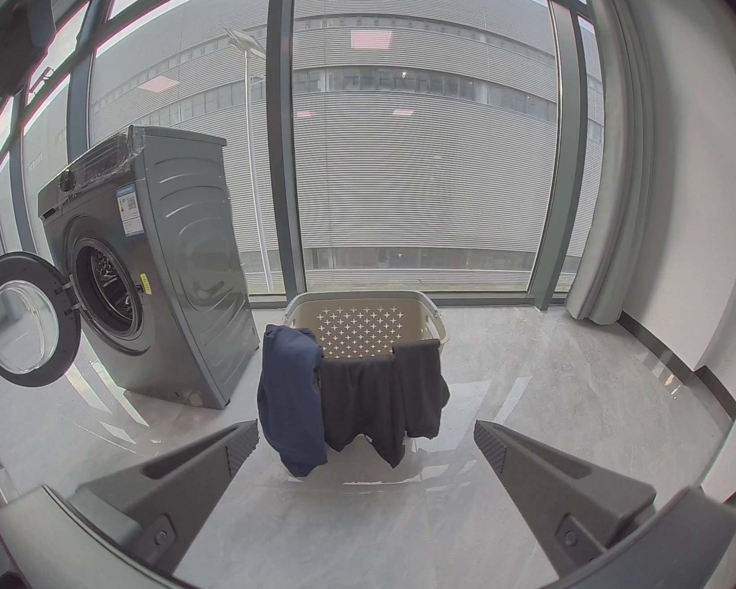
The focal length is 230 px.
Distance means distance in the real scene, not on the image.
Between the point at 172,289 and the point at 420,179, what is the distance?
3.693 feet

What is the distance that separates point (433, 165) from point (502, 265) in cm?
73.2

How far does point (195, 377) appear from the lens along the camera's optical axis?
57.3cm

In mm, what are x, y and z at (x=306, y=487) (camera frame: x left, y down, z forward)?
(153, 490, 476)

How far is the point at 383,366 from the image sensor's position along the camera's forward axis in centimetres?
45.9

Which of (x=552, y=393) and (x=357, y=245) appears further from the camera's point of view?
(x=357, y=245)

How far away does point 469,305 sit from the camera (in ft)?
4.395

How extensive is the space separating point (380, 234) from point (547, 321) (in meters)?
1.095

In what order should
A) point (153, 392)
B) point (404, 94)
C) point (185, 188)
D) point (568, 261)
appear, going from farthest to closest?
point (568, 261) > point (404, 94) > point (153, 392) > point (185, 188)

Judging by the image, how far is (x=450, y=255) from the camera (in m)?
1.297

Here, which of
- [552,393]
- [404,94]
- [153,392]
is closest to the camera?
[153,392]

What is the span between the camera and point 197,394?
611 millimetres

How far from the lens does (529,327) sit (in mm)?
1133

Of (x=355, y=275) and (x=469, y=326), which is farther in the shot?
(x=355, y=275)

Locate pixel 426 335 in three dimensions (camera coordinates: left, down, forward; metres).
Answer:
(-0.164, 0.112, 0.637)

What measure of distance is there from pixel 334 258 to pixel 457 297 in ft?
2.439

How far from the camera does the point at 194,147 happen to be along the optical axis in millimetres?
492

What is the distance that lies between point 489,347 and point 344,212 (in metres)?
0.957

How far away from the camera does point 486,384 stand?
79.4 centimetres

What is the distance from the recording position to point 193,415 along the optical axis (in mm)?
624

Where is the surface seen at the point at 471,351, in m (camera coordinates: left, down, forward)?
(-0.458, 0.248, 0.971)

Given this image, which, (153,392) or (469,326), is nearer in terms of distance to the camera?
(153,392)

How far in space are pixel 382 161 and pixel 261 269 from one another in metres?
0.862
